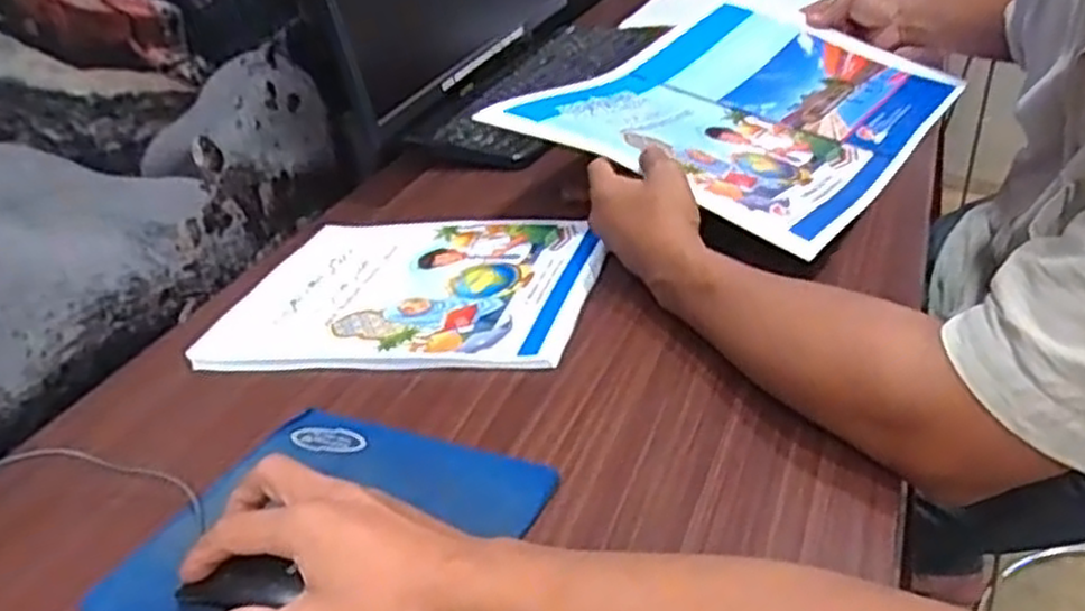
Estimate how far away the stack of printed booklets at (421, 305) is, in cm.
70.1
